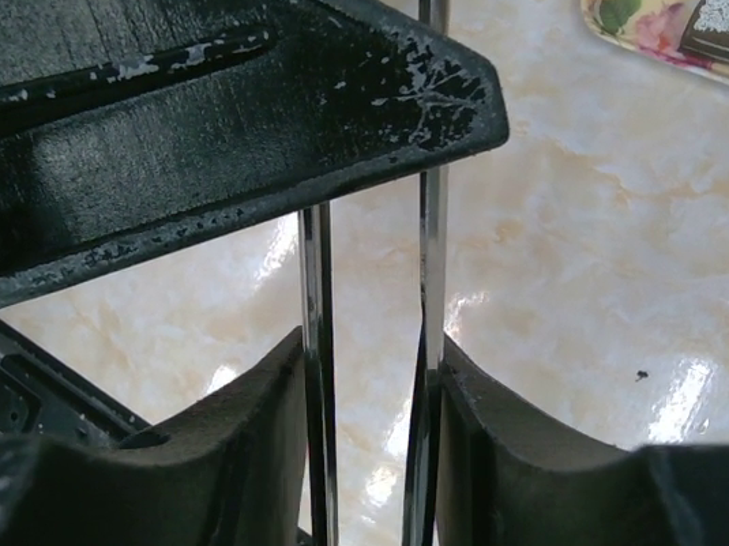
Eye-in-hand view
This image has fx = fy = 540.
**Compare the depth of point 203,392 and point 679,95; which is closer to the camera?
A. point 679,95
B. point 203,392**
A

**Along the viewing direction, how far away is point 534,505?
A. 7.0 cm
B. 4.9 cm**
B

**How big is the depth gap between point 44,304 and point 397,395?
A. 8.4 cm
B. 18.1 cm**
A

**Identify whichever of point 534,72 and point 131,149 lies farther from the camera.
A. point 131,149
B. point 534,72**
B

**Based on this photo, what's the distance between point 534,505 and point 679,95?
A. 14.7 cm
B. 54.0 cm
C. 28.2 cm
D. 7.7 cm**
C

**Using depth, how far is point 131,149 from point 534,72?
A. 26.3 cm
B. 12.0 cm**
A

